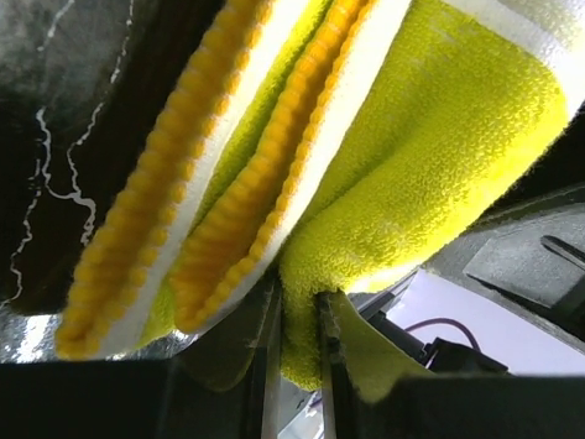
I'm trying to figure out how much farther back the point at (438,218) is than the point at (82,221). Any idea?
(a) 14 mm
(b) 26 mm
b
Camera distance of the point at (62,223)?
(a) 89 mm
(b) 50 mm
(c) 159 mm
a
Pick the nearer of the point at (507,93) and the point at (0,315).
(a) the point at (507,93)
(b) the point at (0,315)
b
